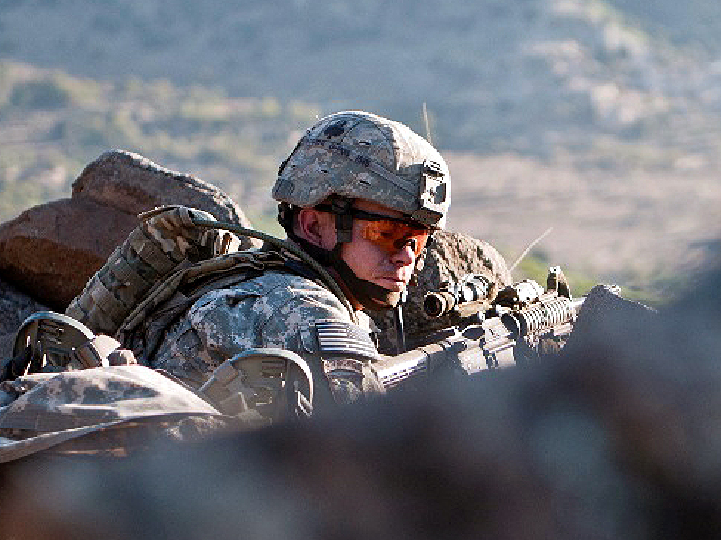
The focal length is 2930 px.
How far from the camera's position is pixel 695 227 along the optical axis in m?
3.67

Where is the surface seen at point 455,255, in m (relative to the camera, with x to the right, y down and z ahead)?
(0.41, -0.06, 12.47)

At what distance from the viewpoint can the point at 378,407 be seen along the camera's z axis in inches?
147

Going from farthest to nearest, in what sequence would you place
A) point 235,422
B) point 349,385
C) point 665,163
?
1. point 665,163
2. point 349,385
3. point 235,422

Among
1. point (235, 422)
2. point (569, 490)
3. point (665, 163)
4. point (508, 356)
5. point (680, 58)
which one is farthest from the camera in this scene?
point (680, 58)

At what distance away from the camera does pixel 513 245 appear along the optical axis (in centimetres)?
3321

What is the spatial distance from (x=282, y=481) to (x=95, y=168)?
30.3 ft

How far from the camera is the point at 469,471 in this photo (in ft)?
11.5

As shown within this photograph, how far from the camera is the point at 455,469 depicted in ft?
11.5

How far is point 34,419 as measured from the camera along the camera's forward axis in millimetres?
4785

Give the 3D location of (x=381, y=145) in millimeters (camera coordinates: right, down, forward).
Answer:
(67, -388, 9102)

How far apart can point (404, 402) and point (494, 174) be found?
4504 cm

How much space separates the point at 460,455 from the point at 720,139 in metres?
45.8

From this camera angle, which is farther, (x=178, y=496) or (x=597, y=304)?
(x=597, y=304)

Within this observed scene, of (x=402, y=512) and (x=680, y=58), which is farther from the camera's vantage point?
(x=680, y=58)

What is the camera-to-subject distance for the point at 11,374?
250 inches

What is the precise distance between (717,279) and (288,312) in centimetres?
434

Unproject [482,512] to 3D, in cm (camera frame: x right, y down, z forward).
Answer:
(14, 29, 346)

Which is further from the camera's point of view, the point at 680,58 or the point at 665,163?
the point at 680,58

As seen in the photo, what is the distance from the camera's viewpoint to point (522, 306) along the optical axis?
33.9 feet

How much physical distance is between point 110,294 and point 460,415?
543 cm

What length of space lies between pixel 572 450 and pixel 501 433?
9cm

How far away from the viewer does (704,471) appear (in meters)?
3.45
